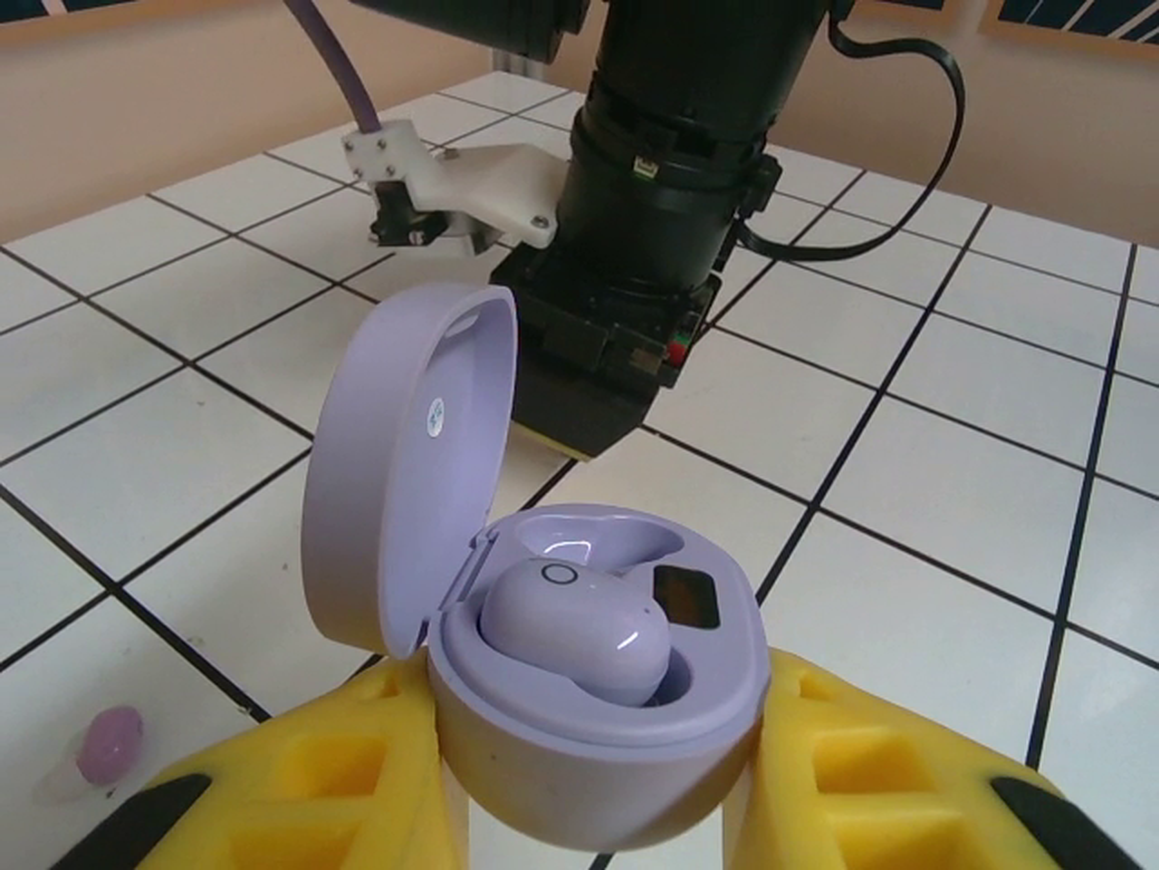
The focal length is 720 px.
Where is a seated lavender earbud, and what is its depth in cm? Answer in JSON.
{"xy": [573, 620], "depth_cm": 7.4}
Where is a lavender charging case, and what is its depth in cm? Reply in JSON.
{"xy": [589, 774], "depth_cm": 6.6}
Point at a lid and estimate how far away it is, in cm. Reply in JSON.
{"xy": [444, 327], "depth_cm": 7.3}
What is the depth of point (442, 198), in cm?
24.5
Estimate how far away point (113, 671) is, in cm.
24.3
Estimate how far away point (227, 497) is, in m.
0.303
